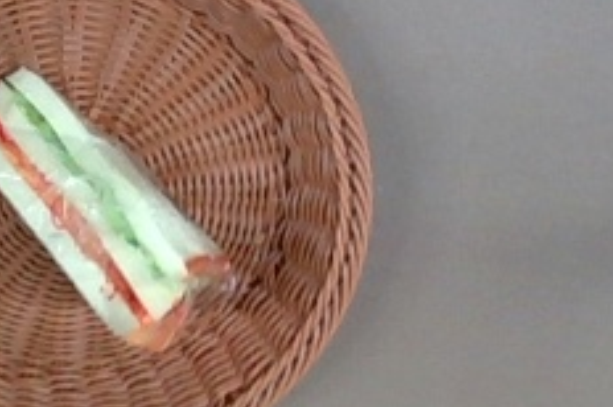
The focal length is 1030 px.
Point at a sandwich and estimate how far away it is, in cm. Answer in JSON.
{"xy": [104, 220], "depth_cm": 45.3}
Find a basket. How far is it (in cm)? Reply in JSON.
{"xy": [151, 22], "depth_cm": 51.6}
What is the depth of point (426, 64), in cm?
53.8
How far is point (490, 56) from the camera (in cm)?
53.7
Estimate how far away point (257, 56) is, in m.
0.51
